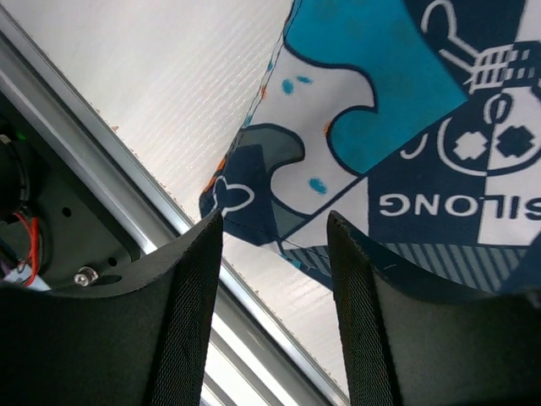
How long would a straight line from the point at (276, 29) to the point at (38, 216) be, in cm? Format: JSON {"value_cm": 18.7}
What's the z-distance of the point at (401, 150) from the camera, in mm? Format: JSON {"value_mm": 163}
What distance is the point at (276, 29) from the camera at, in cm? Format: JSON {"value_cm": 16.6}
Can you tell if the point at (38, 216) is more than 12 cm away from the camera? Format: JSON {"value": true}
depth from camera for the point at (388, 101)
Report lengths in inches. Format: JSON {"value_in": 6.1}
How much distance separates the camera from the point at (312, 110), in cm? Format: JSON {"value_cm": 15.6}
